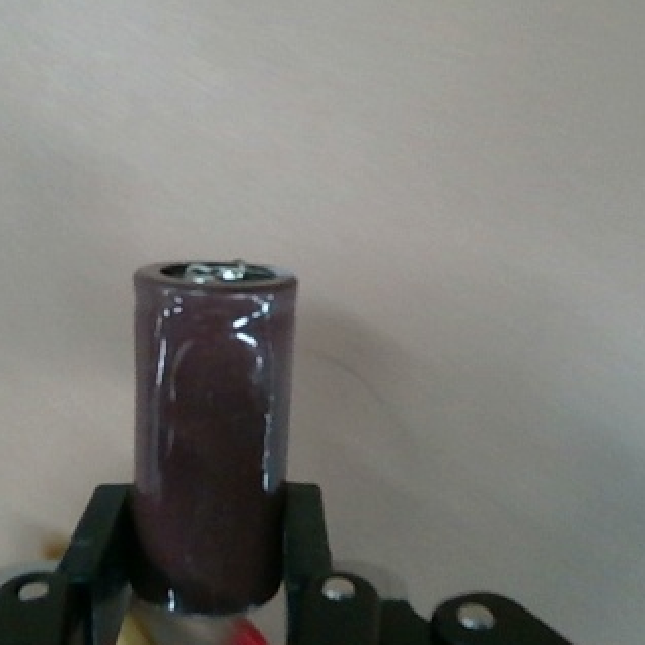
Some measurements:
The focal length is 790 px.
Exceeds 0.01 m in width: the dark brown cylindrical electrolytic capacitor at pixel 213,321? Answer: Yes
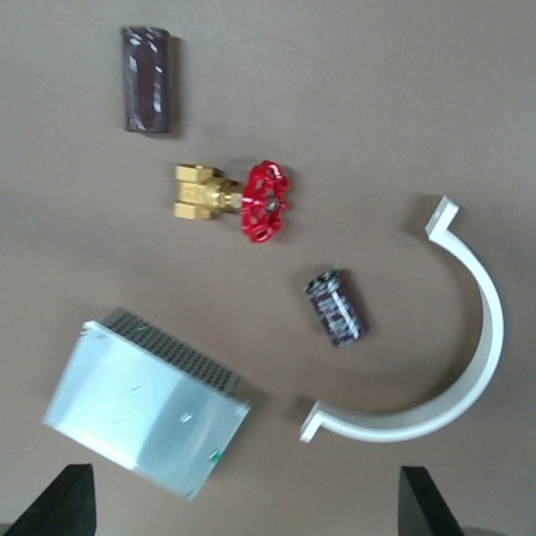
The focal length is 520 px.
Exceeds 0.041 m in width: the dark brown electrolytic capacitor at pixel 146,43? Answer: No
